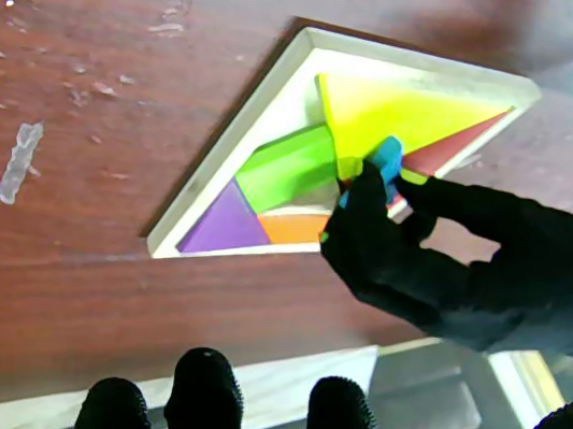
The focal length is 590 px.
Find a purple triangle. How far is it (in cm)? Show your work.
Pixel: (229, 229)
Endpoints: (182, 252), (252, 211)
Apparent size = sqrt((252 - 182)^2 + (252 - 211)^2) = 81 px
Physical size ≈ 4.8 cm
Distance = focal length * physical size / apparent size = 590 * 4.8 / 81 = 35.0 cm
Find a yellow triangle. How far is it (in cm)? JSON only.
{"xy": [373, 109], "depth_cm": 27.9}
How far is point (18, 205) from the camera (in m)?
0.28
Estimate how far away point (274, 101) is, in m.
0.25
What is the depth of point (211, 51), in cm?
22.2
